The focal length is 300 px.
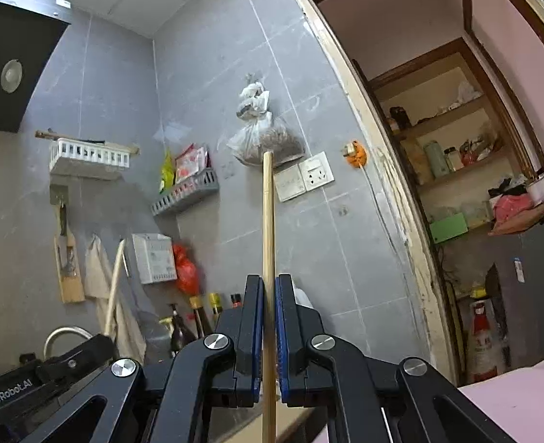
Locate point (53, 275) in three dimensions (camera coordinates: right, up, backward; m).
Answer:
(-0.596, -0.158, -0.649)

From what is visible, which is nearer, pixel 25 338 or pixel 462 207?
pixel 25 338

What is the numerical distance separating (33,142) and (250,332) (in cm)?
98.0

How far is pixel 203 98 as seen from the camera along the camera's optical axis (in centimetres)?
104.6

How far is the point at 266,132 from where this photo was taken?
0.79 meters

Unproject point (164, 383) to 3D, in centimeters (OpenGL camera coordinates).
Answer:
(-2.8, -4.4, -6.8)

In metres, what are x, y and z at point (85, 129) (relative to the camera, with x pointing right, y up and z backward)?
(-0.655, 0.314, -0.859)

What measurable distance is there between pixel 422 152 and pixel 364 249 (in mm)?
1435

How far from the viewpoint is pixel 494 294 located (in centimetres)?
125.4

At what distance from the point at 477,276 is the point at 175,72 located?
2.10 metres

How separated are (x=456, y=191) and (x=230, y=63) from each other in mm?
1609

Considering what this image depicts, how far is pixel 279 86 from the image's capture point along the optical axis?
870mm

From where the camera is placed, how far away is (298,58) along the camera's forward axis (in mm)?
833

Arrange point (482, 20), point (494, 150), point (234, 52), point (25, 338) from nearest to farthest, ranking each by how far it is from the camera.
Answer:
1. point (25, 338)
2. point (234, 52)
3. point (482, 20)
4. point (494, 150)

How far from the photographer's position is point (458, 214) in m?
1.54

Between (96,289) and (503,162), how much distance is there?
7.426 feet

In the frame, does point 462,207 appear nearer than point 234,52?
No

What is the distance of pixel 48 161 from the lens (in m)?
0.72

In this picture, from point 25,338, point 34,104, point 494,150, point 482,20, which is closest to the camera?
point 25,338

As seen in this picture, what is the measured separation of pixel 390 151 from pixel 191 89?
80.9 centimetres

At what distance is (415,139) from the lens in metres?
1.85

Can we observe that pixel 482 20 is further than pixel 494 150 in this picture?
No

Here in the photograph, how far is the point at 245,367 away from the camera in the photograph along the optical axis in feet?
0.26
